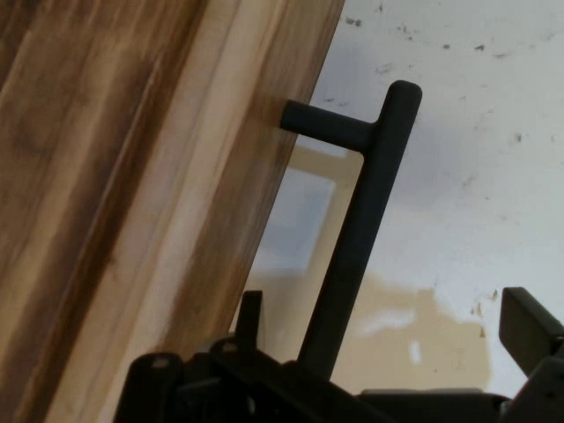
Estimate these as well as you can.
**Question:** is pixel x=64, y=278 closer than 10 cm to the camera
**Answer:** No

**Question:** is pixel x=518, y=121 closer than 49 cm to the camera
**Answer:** Yes

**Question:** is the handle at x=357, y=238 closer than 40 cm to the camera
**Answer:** Yes

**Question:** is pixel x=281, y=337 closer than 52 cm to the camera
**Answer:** Yes

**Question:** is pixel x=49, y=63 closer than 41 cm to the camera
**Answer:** Yes

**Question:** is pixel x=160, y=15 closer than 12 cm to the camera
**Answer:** No

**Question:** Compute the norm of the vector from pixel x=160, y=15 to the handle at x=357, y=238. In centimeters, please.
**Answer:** About 11.2 cm apart.

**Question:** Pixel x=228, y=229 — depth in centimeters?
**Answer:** Its depth is about 21.2 cm.

